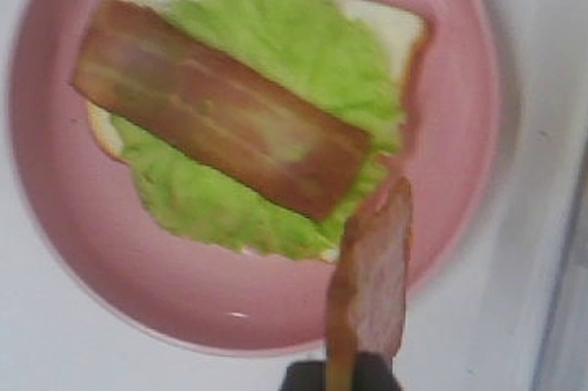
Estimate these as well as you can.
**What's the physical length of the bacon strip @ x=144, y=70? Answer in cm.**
12.7 cm.

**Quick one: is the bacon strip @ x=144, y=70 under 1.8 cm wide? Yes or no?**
No.

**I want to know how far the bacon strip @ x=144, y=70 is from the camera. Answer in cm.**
33.3 cm.

